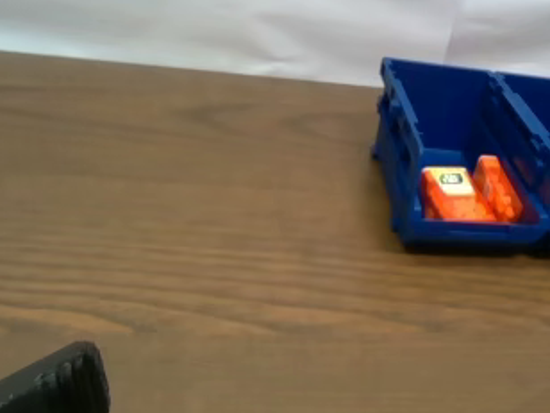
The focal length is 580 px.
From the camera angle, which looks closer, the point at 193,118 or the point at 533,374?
the point at 533,374

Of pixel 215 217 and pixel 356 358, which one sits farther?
pixel 215 217

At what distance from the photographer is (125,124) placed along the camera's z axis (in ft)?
1.656

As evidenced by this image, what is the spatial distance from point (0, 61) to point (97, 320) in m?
0.352

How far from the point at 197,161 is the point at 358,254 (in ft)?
0.507

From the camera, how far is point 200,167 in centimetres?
46.3

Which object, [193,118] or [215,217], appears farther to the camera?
[193,118]

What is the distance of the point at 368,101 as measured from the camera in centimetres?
58.9

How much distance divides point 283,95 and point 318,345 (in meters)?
0.318

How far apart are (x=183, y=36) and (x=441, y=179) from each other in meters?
0.313

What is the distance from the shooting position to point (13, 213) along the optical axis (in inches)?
15.71

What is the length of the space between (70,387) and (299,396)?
214 millimetres

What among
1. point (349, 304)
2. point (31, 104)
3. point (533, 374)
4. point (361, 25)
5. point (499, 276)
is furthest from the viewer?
point (361, 25)

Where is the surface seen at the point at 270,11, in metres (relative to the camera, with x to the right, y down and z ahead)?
(-0.003, -0.192, 0.569)

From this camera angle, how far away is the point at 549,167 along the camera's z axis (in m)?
0.361

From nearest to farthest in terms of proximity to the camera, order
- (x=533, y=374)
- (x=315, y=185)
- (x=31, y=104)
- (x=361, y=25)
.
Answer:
(x=533, y=374) < (x=315, y=185) < (x=31, y=104) < (x=361, y=25)

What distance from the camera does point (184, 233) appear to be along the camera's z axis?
0.395m

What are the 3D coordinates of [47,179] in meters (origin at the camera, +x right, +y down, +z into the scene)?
(-0.155, -0.020, 0.433)

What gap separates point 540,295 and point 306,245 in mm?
159

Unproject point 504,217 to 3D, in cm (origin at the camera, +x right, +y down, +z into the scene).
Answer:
(16.1, 0.8, 38.8)

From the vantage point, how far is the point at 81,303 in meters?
0.341

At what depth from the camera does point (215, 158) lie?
0.474 metres

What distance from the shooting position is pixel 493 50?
585mm
